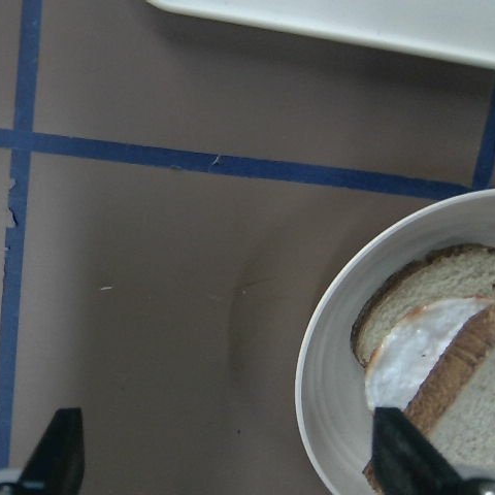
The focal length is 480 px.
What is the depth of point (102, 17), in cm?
23.3
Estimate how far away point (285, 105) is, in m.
0.243
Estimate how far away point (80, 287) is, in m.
0.261
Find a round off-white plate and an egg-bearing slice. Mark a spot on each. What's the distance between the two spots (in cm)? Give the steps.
Round off-white plate: at (323, 392), depth ≈ 25.7 cm
Egg-bearing slice: at (417, 345), depth ≈ 24.4 cm
Offset across the image ≈ 5.2 cm
Depth offset = 25.7 - 24.4 = 1.3 cm
Straight-line distance = √(offset across the image² + depth offset²) = √(5.2² + 1.3²) = 5.4 cm
